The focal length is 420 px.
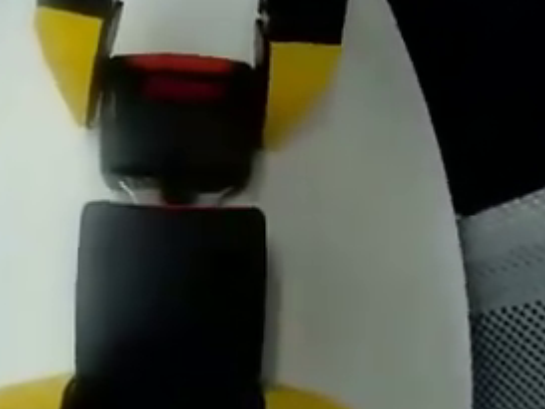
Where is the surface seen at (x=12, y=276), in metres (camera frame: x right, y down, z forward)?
(-0.084, 0.025, 0.120)

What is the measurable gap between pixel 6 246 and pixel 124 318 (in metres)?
0.06

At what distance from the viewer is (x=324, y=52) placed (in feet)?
0.39

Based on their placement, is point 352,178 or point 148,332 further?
point 352,178

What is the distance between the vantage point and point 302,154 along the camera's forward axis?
161mm

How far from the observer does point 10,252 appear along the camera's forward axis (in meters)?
0.12

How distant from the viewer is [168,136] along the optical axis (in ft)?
0.41

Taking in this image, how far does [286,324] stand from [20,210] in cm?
10.0

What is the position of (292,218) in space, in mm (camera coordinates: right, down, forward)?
(7, 5, 152)

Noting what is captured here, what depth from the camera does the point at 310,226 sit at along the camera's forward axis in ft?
0.50

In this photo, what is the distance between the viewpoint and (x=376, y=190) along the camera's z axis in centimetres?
16.5

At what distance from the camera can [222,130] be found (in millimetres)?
130

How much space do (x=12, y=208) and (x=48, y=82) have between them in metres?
0.05

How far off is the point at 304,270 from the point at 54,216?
3.48 inches

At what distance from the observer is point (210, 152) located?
0.420 feet

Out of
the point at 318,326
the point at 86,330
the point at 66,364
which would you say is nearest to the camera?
the point at 86,330

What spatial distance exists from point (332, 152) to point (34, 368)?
5.22 inches

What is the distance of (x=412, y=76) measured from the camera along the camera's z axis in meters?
0.19

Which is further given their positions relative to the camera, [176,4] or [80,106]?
[176,4]

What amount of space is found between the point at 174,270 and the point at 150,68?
0.210ft

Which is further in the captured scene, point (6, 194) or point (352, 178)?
point (352, 178)

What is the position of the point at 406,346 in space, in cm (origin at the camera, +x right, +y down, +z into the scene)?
(5.3, 5.3, 15.1)

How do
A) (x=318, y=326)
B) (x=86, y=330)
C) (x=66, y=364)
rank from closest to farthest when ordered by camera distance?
(x=86, y=330) → (x=66, y=364) → (x=318, y=326)
